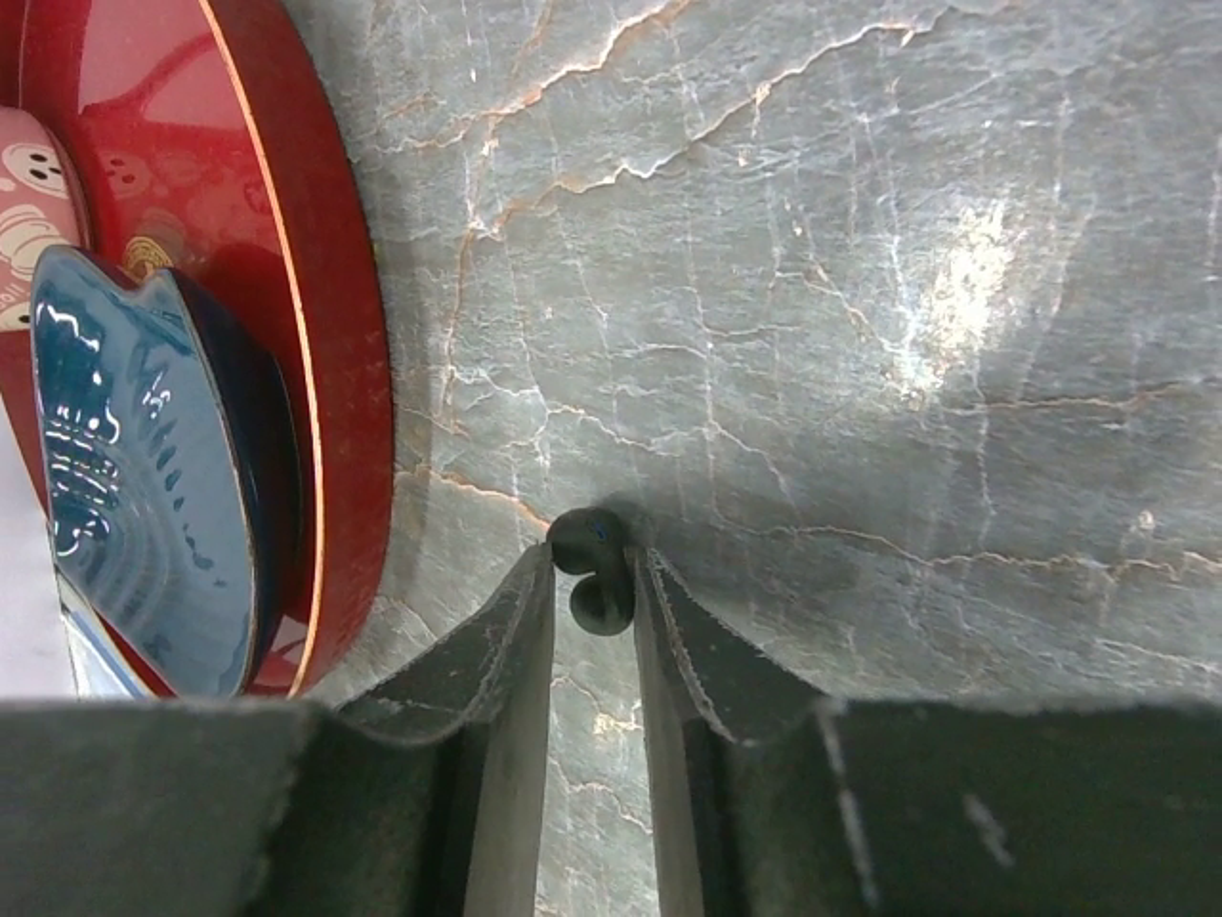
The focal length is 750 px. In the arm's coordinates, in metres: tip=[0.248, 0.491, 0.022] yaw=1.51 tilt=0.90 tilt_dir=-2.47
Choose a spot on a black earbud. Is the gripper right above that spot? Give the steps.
Black earbud: at (587, 539)
Where the gripper would land: (597, 564)
Error right in the image ≈ 0.000 m
Error up in the image ≈ 0.006 m
Image right, in the arm's axes = (cos(yaw), sin(yaw)) = (cos(1.51), sin(1.51)) = (0.061, 0.998)
Image up, in the arm's axes = (-sin(yaw), cos(yaw)) = (-0.998, 0.061)
Move = error right * image right + error up * image up = 0.000 * (0.061, 0.998) + 0.006 * (-0.998, 0.061) = (-0.006, 0.000) m
Goal = tip + move = (0.248, 0.491) + (-0.006, 0.000) = (0.242, 0.491) m
Distance to move = sqrt((-0.006)^2 + 0.000^2) = 0.006 m
Lined up (within 0.02 m)? 0.006 < 0.02, so yes
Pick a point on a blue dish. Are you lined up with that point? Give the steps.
Blue dish: at (163, 405)
Where the gripper would land: (597, 564)
Error right in the image ≈ -0.194 m
Error up in the image ≈ 0.012 m
Image right, in the arm's axes = (cos(yaw), sin(yaw)) = (cos(1.51), sin(1.51)) = (0.061, 0.998)
Image up, in the arm's axes = (-sin(yaw), cos(yaw)) = (-0.998, 0.061)
Move = error right * image right + error up * image up = -0.194 * (0.061, 0.998) + 0.012 * (-0.998, 0.061) = (-0.024, -0.193) m
Goal = tip + move = (0.248, 0.491) + (-0.024, -0.193) = (0.224, 0.298) m
Distance to move = sqrt((-0.024)^2 + (-0.193)^2) = 0.194 m
Lined up (within 0.02 m)? 0.194 >= 0.02, so no
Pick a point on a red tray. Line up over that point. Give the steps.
Red tray: at (188, 113)
Where the gripper would land: (597, 564)
Error right in the image ≈ -0.170 m
Error up in the image ≈ 0.106 m
Image right, in the arm's axes = (cos(yaw), sin(yaw)) = (cos(1.51), sin(1.51)) = (0.061, 0.998)
Image up, in the arm's axes = (-sin(yaw), cos(yaw)) = (-0.998, 0.061)
Move = error right * image right + error up * image up = -0.170 * (0.061, 0.998) + 0.106 * (-0.998, 0.061) = (-0.116, -0.163) m
Goal = tip + move = (0.248, 0.491) + (-0.116, -0.163) = (0.132, 0.328) m
Distance to move = sqrt((-0.116)^2 + (-0.163)^2) = 0.200 m
Lined up before the move (within 0.02 m)? 0.200 >= 0.02, so no
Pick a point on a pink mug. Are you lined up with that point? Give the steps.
Pink mug: at (41, 191)
Where the gripper would land: (597, 564)
Error right in the image ≈ -0.260 m
Error up in the image ≈ 0.087 m
Image right, in the arm's axes = (cos(yaw), sin(yaw)) = (cos(1.51), sin(1.51)) = (0.061, 0.998)
Image up, in the arm's axes = (-sin(yaw), cos(yaw)) = (-0.998, 0.061)
Move = error right * image right + error up * image up = -0.260 * (0.061, 0.998) + 0.087 * (-0.998, 0.061) = (-0.103, -0.254) m
Goal = tip + move = (0.248, 0.491) + (-0.103, -0.254) = (0.145, 0.237) m
Distance to move = sqrt((-0.103)^2 + (-0.254)^2) = 0.274 m
Lined up (within 0.02 m)? 0.274 >= 0.02, so no
